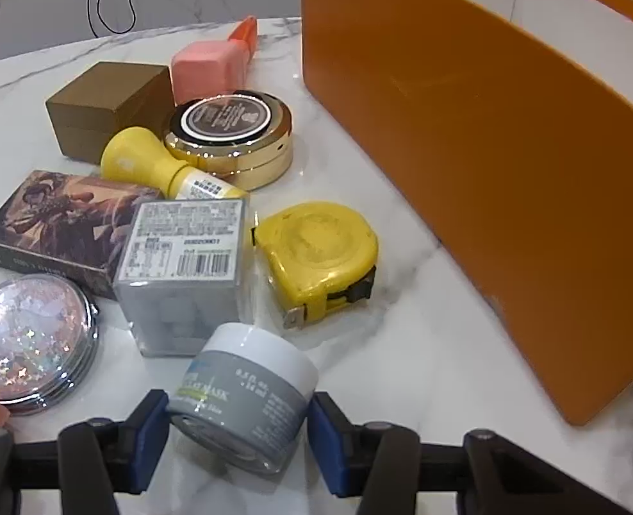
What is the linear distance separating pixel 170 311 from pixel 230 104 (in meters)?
0.15

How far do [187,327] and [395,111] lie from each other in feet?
0.50

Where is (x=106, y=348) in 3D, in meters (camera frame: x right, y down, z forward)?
(-0.089, 0.039, 0.190)

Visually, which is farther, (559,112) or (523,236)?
(523,236)

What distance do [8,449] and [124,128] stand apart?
0.662 feet

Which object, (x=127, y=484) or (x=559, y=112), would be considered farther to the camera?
(x=559, y=112)

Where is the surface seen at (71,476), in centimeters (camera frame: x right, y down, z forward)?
(-4.0, 3.7, 6.7)

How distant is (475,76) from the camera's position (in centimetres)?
17.8

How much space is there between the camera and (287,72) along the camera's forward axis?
0.36 meters

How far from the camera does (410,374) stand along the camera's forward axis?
19.1 cm

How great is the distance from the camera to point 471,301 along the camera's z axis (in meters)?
0.22

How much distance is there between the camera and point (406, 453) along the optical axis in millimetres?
87

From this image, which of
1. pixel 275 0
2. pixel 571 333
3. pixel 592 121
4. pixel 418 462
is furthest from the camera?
pixel 275 0

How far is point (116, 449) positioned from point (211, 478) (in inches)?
2.90

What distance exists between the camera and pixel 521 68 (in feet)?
0.50

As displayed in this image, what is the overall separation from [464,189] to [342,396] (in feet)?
0.34

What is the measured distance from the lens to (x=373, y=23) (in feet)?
0.76

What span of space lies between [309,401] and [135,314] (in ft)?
0.25

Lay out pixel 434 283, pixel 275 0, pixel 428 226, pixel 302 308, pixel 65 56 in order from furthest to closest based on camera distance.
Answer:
pixel 275 0 > pixel 65 56 > pixel 428 226 > pixel 434 283 > pixel 302 308

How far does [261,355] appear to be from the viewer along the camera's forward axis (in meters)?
0.13

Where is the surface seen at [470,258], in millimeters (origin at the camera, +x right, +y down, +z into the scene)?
(73, 0, 219)

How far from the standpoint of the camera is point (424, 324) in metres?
0.21

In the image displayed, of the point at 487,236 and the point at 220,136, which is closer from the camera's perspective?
the point at 487,236
